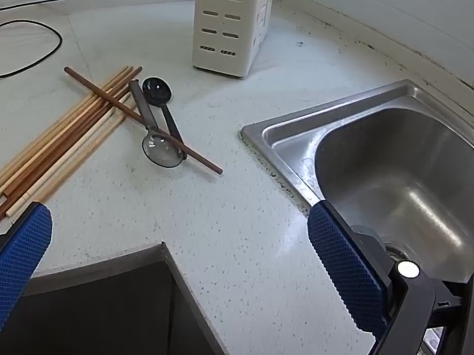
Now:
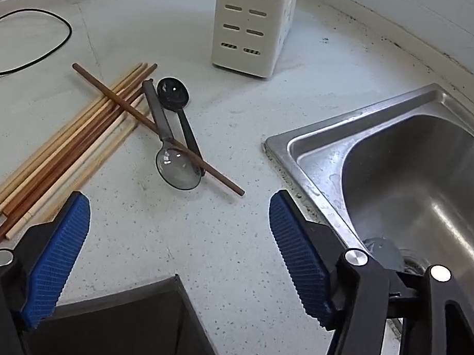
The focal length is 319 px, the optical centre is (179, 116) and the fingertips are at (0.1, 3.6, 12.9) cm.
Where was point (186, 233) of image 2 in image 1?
[171, 206]
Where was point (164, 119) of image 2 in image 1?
[149, 112]
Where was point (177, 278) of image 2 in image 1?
[164, 245]
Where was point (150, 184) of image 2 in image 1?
[137, 166]
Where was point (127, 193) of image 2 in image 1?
[116, 174]
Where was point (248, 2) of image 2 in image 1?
[224, 8]
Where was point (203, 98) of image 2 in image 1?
[185, 95]
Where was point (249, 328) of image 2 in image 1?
[232, 288]
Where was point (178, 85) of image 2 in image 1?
[161, 83]
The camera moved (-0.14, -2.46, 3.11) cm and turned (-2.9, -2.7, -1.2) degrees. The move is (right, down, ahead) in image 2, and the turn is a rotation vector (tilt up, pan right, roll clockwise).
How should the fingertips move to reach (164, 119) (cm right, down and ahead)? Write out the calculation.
In image 1: (149, 112)
Lens distortion: small
Without the rotation = (149, 112) rotated by (2.9, 2.7, 1.2) degrees = (164, 95)
Parallax in y = 95 - 119 = -24 px
Pixels from centre = 95 - 116 = -21 px
Depth = (focal length * move down - pixels from centre * move ahead) / parallax = (319 * (-2.46) - (-21) * 3.11) / (-24) = (-784.74 - (-65.31)) / (-24) = -719.43 / (-24) = 30.0 cm
Right of the camera = (x - centre x) * depth / focal length = (164 - 179) * 30.0 / 319 = -1.4 cm
Down from the camera = (y - centre y) * depth / focal length = (119 - 116) * 30.0 / 319 = 0.3 cm
From the fingertips = (right, down, depth) - fingertips = (-1.4, 0.3, 30.0) - (0.1, 3.6, 12.9) = (-1.5, -3.3, 17.1) cm
Between the fingers? no
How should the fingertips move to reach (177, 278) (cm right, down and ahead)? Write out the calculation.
In image 1: (164, 245)
Lens distortion: too large to triangulate
Estimated depth ~ 18.7 cm
Right of the camera ~ -0.1 cm
Down from the camera ~ 10.4 cm
From the fingertips = (right, down, depth) - fingertips = (-0.1, 10.4, 18.7) - (0.1, 3.6, 12.9) = (-0.2, 6.8, 5.8) cm
Between the fingers? no
